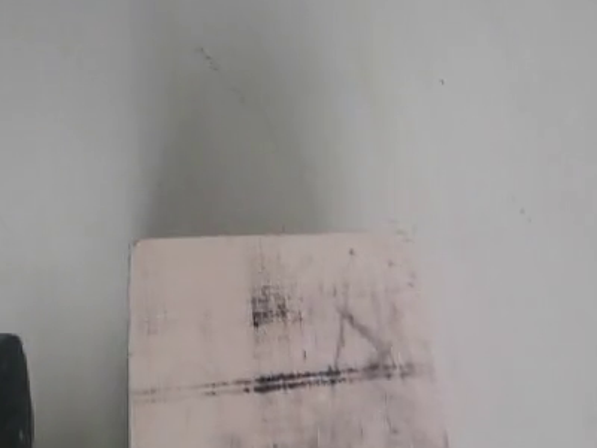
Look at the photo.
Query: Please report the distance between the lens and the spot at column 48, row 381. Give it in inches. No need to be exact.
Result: 10 in
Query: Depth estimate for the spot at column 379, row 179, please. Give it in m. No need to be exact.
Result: 0.29 m
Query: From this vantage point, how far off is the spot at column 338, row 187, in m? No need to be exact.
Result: 0.29 m
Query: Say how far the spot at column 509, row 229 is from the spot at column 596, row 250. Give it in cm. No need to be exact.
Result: 4 cm
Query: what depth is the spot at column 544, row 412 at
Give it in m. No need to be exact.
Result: 0.28 m
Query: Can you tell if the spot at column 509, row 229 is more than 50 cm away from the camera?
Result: No
